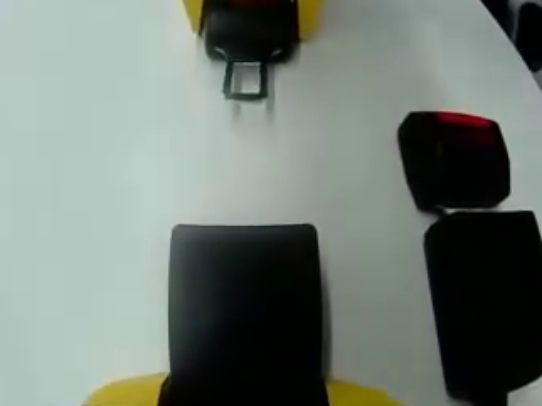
- Depth to pixel [10, 132], please.
A: 75.3 cm
B: 16.1 cm
C: 34.8 cm
- B
- Which one is more in the foreground, pixel [98, 258] or pixel [246, 36]?
A: pixel [98, 258]
B: pixel [246, 36]
- A
- how far pixel [315, 110] from pixel [10, 132]
A: 7.8 cm
B: 17.1 cm
- B
- Where along the depth axis is pixel [352, 331], counting from the camera?
A: 24.2 cm
B: 7.2 cm
C: 13.2 cm
D: 44.4 cm
- C
- How far away does pixel [2, 68] sit from the point where this was shot?
A: 10.2 cm
B: 18.4 cm
C: 5.7 cm
D: 3.1 cm
- B
- What's the distance from my viewpoint to pixel [159, 145]?
A: 11.2 cm
B: 16.2 cm
C: 5.4 cm
D: 7.8 cm
- B
- please estimate depth for pixel [315, 110]
A: 17.8 cm
B: 9.0 cm
C: 4.5 cm
D: 35.3 cm
- A
